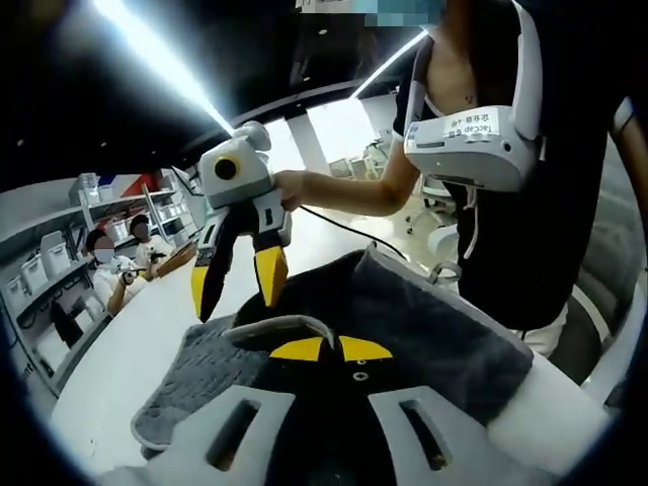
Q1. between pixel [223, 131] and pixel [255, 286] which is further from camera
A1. Pixel [223, 131].

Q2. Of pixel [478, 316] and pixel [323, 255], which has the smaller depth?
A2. It's pixel [478, 316].

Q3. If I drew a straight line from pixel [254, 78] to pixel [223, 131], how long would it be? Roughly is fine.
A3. I'd say 214 centimetres.

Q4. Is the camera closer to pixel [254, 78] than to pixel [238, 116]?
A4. yes

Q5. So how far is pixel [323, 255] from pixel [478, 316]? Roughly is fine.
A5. The distance is about 32 centimetres.

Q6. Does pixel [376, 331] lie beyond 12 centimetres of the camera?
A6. yes

